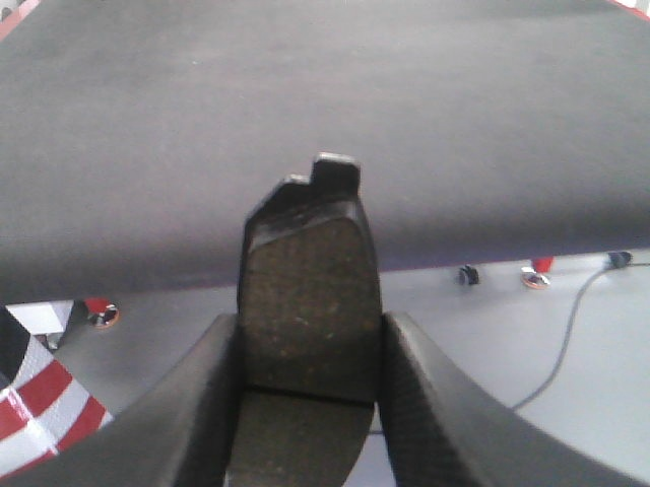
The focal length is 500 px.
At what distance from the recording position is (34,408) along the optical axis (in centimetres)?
76.7

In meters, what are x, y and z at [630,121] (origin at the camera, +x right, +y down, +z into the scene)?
(0.404, -0.127, 0.642)

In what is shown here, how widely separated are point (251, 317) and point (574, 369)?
4.840ft

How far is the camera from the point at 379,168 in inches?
22.51

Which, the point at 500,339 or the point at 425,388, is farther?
the point at 500,339

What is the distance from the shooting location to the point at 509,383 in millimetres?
1323

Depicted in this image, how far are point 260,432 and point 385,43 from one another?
84.5 centimetres

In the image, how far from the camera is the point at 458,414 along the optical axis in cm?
7.7

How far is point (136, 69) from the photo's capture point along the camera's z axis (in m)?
0.805

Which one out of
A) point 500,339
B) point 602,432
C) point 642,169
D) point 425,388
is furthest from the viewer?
point 500,339

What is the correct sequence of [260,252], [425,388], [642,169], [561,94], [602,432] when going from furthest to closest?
[602,432], [561,94], [642,169], [260,252], [425,388]

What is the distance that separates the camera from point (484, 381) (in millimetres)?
1327

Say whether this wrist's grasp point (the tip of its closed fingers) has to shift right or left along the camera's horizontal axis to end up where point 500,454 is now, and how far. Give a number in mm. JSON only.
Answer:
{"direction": "right", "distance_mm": 24}

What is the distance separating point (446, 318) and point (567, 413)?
0.387 meters

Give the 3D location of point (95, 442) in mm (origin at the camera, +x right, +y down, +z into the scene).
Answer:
(-29, 30, 68)

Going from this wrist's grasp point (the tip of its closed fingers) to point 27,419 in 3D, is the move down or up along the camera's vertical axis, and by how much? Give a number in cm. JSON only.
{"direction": "down", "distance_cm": 27.0}

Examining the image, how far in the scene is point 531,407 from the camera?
4.155 feet

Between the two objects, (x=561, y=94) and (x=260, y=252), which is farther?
(x=561, y=94)

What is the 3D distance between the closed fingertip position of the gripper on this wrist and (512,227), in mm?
441

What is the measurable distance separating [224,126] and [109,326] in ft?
2.654

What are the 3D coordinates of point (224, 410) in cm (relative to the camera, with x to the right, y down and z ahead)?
(-1.7, 3.7, 9.8)

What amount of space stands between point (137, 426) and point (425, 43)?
0.892m

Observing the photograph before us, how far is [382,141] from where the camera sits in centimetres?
61.7

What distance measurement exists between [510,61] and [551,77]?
7.8 cm

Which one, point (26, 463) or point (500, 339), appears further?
point (500, 339)

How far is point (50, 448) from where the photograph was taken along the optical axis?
80.6 centimetres

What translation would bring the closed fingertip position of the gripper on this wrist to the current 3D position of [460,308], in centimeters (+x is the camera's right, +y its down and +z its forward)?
(45.0, 23.8, 140.9)
